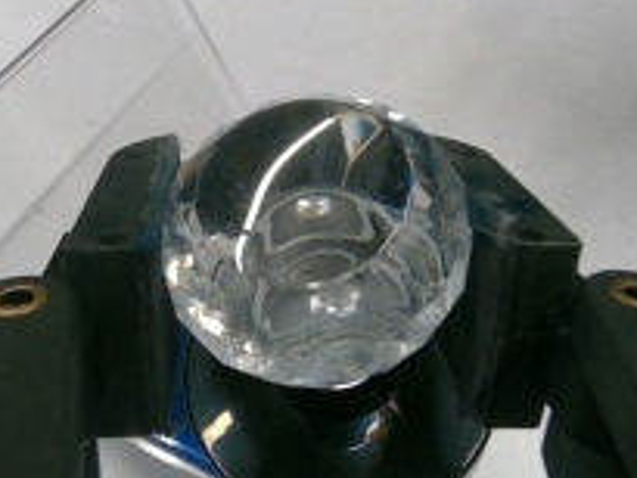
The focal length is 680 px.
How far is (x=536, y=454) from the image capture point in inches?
8.41

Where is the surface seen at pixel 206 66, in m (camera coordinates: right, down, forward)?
(-0.046, -0.070, 0.271)

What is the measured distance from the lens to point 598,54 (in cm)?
32.3

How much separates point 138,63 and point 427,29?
0.535ft

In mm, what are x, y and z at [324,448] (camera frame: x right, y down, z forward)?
(1, 31, 100)

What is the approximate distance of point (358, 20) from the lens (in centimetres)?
34.8

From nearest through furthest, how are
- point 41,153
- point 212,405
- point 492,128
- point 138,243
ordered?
1. point 138,243
2. point 212,405
3. point 41,153
4. point 492,128

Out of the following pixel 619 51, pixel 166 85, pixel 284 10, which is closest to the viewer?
pixel 166 85

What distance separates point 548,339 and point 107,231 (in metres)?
0.06

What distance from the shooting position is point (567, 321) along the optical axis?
85mm

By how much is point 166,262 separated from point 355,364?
0.088 ft

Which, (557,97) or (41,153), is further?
(557,97)

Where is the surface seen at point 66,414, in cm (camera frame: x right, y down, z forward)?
(-2.3, 1.6, 5.9)

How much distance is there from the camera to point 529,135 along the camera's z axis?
0.968ft

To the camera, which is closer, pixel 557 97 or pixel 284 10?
pixel 557 97

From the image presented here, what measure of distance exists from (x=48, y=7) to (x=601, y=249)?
313 mm

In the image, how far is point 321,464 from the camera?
100mm

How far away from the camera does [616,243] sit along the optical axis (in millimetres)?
260

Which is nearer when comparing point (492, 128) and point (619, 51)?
point (492, 128)

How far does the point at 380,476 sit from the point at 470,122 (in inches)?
8.91

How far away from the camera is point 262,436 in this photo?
0.10 m

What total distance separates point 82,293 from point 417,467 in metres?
0.05

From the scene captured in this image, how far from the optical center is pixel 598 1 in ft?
1.14
